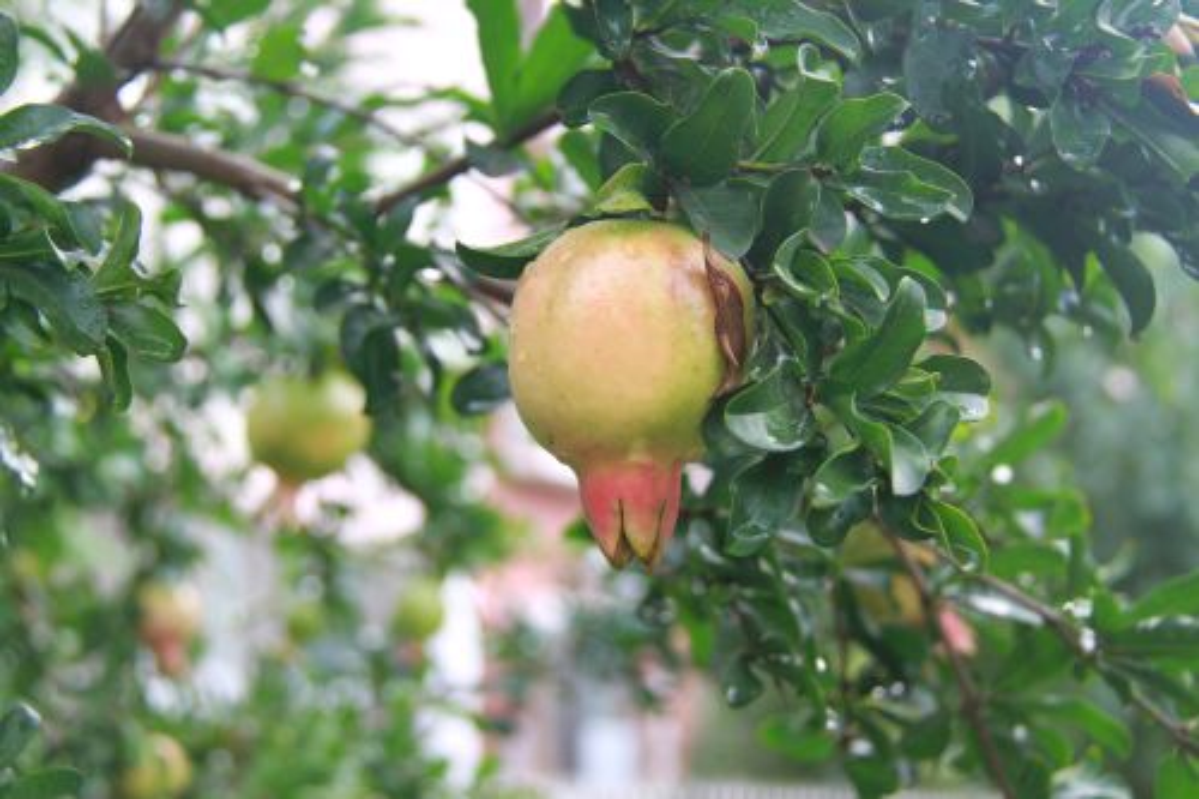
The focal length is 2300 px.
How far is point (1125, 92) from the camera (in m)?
0.661
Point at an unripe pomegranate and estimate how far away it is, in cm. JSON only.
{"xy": [627, 368], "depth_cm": 59.2}
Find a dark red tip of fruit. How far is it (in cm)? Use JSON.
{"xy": [631, 507], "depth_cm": 61.2}
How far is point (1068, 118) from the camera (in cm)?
66.5
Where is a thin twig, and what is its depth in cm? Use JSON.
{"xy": [288, 92], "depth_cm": 95.9}
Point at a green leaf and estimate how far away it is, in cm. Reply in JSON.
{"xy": [907, 185], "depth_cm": 63.2}
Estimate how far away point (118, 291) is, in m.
0.663
